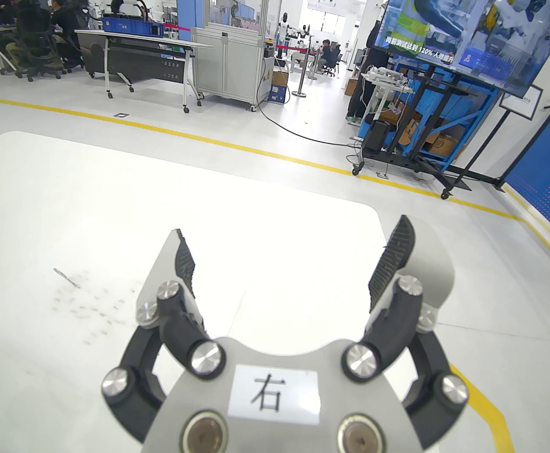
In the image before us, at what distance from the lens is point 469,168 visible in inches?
86.66

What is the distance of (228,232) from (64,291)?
0.804ft

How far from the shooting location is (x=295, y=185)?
1.804m

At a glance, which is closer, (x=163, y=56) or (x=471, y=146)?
(x=471, y=146)

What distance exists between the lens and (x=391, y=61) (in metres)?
3.021

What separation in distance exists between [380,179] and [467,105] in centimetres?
126.4

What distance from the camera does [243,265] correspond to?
0.339 meters

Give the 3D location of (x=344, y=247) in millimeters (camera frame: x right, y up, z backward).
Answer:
(137, -41, -400)

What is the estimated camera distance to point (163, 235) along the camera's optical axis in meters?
0.351

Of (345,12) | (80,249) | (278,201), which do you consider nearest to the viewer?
(80,249)

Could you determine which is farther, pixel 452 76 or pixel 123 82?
pixel 123 82

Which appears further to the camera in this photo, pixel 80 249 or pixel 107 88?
pixel 107 88

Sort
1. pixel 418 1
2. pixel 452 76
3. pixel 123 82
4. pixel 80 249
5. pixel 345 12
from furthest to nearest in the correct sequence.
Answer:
pixel 345 12, pixel 123 82, pixel 452 76, pixel 418 1, pixel 80 249

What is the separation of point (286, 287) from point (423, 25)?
221.0 cm

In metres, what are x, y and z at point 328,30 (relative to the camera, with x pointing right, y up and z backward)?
(1.489, 5.438, -5.252)

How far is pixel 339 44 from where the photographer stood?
522.6cm

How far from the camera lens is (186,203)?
0.414 meters

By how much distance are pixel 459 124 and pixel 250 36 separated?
2.745 metres

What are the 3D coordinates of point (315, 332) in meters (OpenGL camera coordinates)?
(0.057, -0.145, -0.285)

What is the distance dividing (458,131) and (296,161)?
6.478 feet

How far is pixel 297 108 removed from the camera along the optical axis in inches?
136.72

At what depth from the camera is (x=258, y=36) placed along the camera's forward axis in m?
2.429

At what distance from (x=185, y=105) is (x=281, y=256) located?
2948 mm
